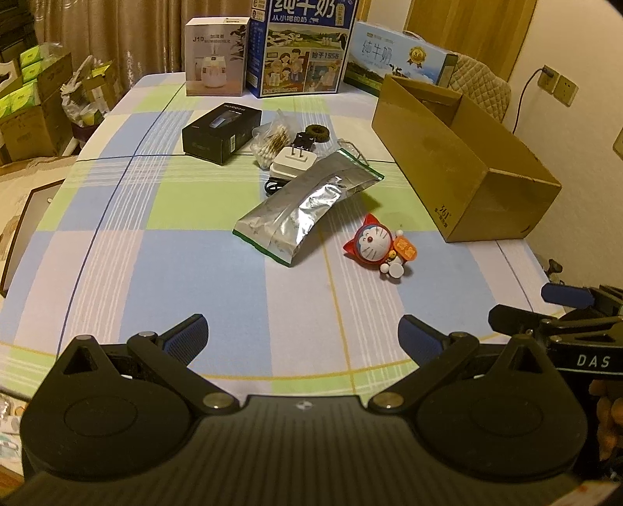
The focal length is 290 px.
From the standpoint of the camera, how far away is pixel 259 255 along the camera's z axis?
321mm

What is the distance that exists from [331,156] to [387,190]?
0.112m

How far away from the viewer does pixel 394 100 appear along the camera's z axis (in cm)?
47.0

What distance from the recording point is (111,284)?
10.37 inches

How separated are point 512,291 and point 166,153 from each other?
1.893 ft

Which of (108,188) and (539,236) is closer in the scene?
(108,188)

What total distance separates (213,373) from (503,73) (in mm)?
1253

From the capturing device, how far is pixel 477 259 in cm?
36.8

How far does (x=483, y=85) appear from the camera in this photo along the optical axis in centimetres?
76.1

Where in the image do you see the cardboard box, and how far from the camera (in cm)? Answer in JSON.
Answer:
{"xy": [460, 164], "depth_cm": 33.1}

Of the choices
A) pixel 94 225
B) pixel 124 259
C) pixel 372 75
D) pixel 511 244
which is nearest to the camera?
pixel 124 259

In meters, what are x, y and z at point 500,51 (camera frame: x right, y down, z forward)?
(0.711, -0.709, 0.689)

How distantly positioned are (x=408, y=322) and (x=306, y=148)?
378mm

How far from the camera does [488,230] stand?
1.225 ft

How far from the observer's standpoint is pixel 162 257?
298mm

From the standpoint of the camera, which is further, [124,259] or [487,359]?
[124,259]

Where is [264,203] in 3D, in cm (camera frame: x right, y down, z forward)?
(-4.6, -5.1, 33.6)

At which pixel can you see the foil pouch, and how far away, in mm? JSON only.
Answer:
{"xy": [304, 206], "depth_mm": 315}

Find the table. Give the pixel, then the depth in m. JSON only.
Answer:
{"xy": [116, 241], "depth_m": 0.300}

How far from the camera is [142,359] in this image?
0.074m
